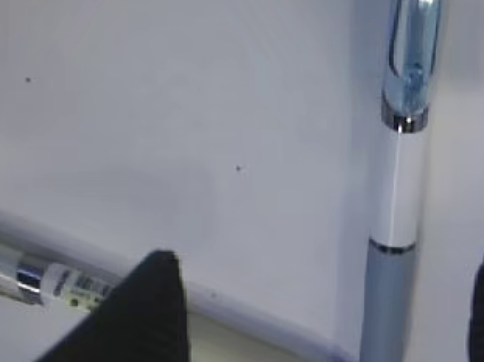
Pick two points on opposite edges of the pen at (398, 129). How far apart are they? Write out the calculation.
Physical size: about 1.1 cm
Endpoints: (382, 128), (427, 132)
Size in the image = sqrt((427 - 382)^2 + (132 - 128)^2) = 45 px
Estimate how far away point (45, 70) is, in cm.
19.3
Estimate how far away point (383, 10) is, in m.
0.180
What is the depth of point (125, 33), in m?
0.188
